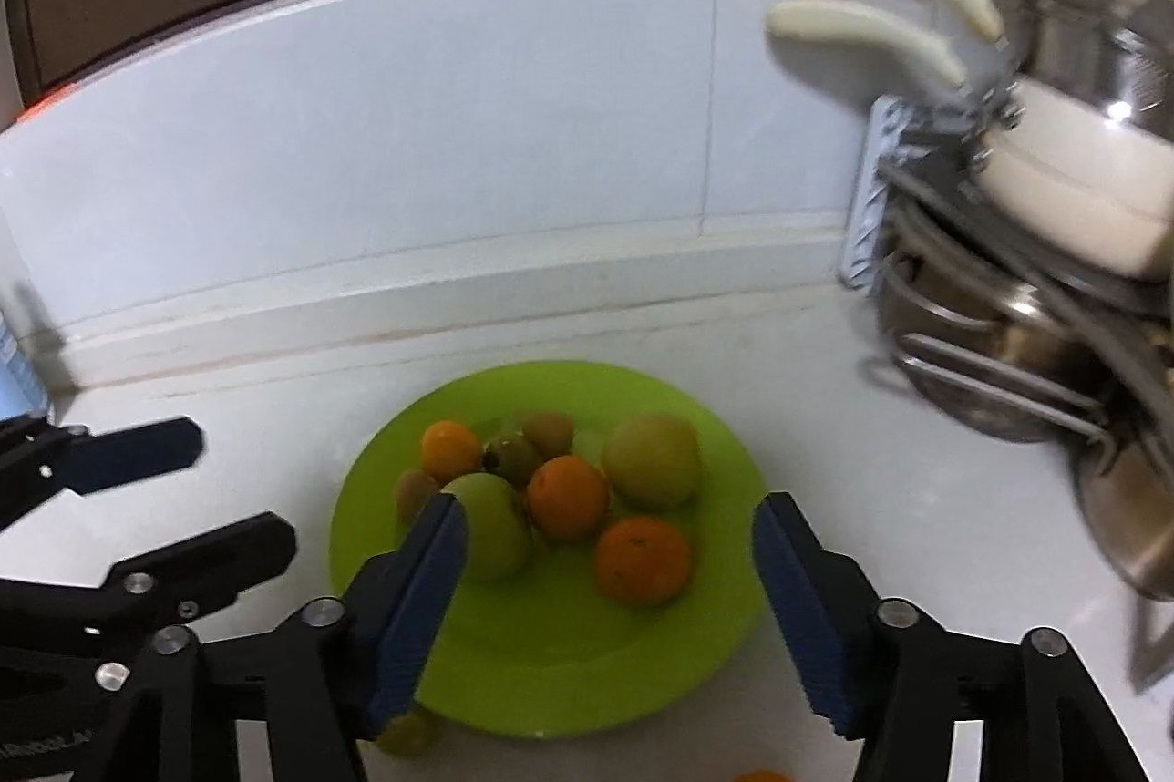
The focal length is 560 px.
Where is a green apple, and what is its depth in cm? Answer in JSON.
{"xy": [498, 526], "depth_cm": 23.1}
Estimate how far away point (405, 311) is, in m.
0.392
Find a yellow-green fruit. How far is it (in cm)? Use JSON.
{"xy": [653, 459], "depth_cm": 25.9}
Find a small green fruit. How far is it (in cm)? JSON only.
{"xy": [408, 735], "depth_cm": 17.4}
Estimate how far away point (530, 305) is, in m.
0.412
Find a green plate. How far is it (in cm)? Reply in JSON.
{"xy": [566, 672], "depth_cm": 20.9}
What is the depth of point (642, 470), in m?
0.260
